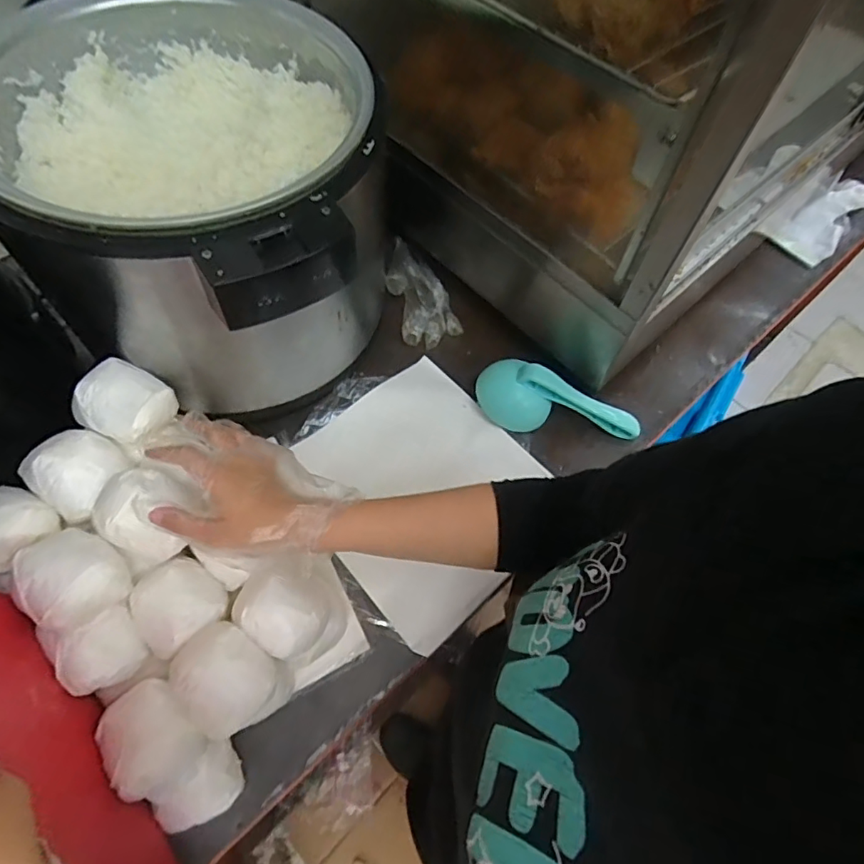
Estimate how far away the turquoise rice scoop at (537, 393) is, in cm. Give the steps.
Opposite edges: (479, 406), (634, 416)
Actual size: about 18.7 cm
Size in the image = sqrt((634 - 479)^2 + (416 - 406)^2) = 155 px
Focal length: about 540 px
Depth = focal length * actual size / size in the image = 540 * 18.7 / 155 = 65.1 cm
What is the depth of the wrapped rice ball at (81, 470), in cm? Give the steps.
Opposite edges: (105, 437), (47, 504)
Actual size: about 8.2 cm
Size in the image = sqrt((105 - 47)^2 + (504 - 437)^2) = 89 px
Depth = focal length * actual size / size in the image = 540 * 8.2 / 89 = 49.8 cm
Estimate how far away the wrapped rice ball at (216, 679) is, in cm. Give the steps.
Opposite edges: (253, 642), (189, 716)
Actual size: about 8.2 cm
Size in the image = sqrt((253 - 189)^2 + (716 - 642)^2) = 98 px
Depth = focal length * actual size / size in the image = 540 * 8.2 / 98 = 45.2 cm
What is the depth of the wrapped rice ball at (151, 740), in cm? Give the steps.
Opposite edges: (110, 785), (194, 724)
Actual size: about 8.5 cm
Size in the image = sqrt((194 - 110)^2 + (785 - 724)^2) = 104 px
Depth = focal length * actual size / size in the image = 540 * 8.5 / 104 = 44.1 cm
